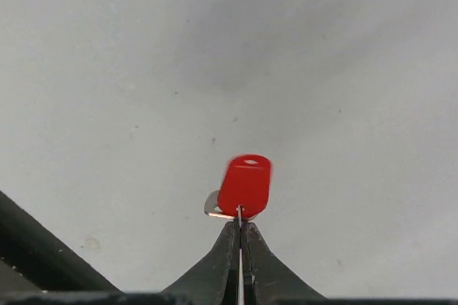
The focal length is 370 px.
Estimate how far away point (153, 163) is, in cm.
25.4
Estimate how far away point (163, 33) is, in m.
0.213
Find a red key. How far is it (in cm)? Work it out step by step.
Location: (246, 180)
Edges: (222, 183), (268, 188)
Size in the image = sqrt((268 - 222)^2 + (188 - 183)^2) = 46 px
True size: about 2.0 cm
Depth = focal length * true size / size in the image = 370 * 2.0 / 46 = 16.1 cm
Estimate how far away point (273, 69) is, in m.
0.234
